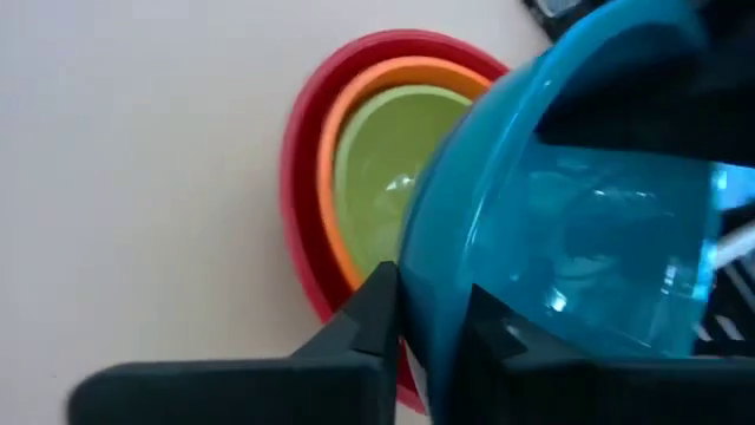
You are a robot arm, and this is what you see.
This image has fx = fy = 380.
To line the gripper up with the olive green bowl at (383, 177), it needs to move 0.009 m left.
Looking down the gripper's axis, the fingertips are behind the orange bowl at (376, 87) by 0.176 m.
The gripper is lined up with the orange bowl at (376, 87) once it moves 0.013 m left and 0.049 m up.
The remaining forward travel before the fingers are even with the olive green bowl at (383, 177) is 0.172 m.
